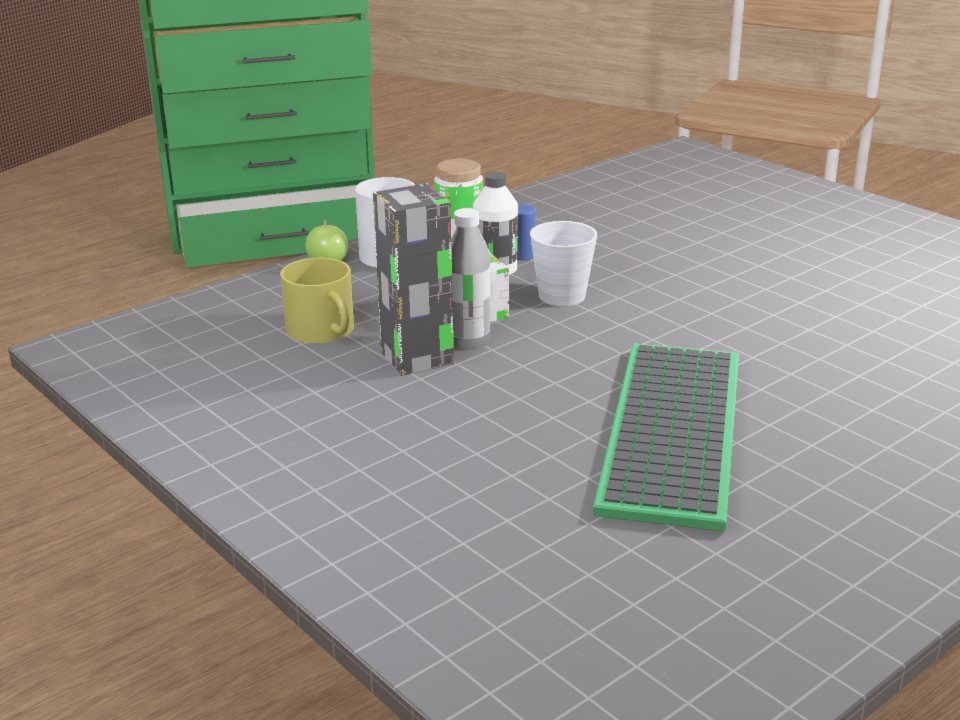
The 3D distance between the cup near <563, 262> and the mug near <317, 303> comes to 0.3 m.
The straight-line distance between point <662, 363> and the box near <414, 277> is 0.3 m.
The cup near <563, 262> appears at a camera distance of 1.6 m.
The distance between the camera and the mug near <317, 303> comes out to 1.5 m.
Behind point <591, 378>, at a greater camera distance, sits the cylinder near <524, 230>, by 0.3 m.
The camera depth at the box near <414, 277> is 1.4 m.
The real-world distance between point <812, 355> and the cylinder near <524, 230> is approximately 0.5 m.
